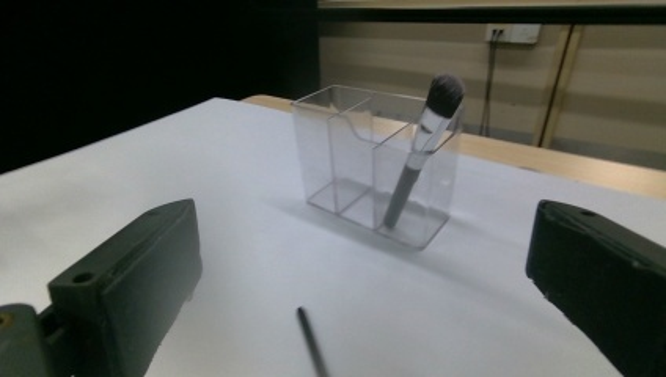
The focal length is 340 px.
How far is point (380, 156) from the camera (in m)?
0.245
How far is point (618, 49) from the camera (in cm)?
109.3
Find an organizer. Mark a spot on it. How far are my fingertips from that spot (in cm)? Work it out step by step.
Where the fingertips would meet: at (359, 207), depth ≈ 11.2 cm
Organizer: at (354, 184), depth ≈ 27.7 cm
Ahead = object depth - fingertip depth = 27.7 - 11.2 = 16.5 cm
Right of the fingertips ≈ 0.9 cm
Down from the fingertips ≈ -0.9 cm
Straight-line distance = √(ahead² + right² + down²) = √(16.5² + 0.9² + (-0.9)²) = 16.5 cm
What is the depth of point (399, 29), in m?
1.435
